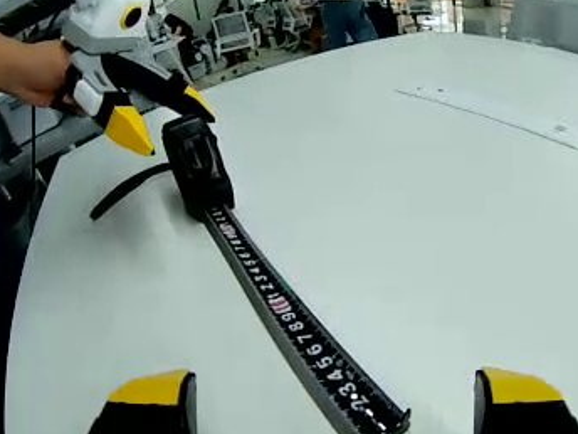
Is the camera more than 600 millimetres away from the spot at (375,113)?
no
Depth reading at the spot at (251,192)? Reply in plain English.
In camera coordinates, the spot at (251,192) has a depth of 340 millimetres.
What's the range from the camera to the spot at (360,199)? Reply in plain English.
The distance from the camera to the spot at (360,199) is 293 millimetres.
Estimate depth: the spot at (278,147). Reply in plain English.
The spot at (278,147) sits 414 millimetres from the camera.
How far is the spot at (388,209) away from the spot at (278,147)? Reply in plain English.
The segment joining the spot at (388,209) and the spot at (278,147) has a length of 185 millimetres.
